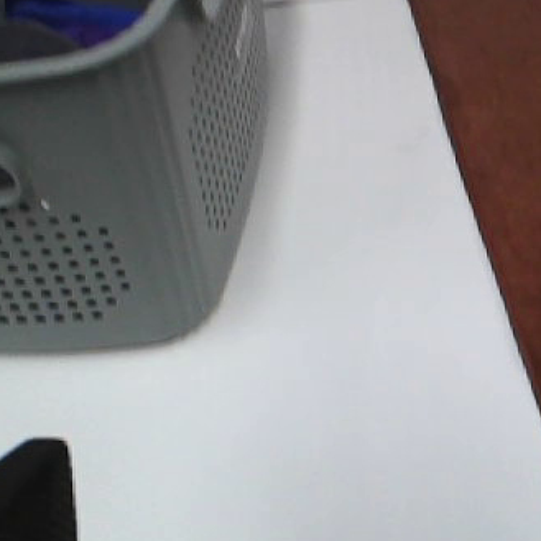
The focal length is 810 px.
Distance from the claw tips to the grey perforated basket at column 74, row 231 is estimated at 11.8 inches.
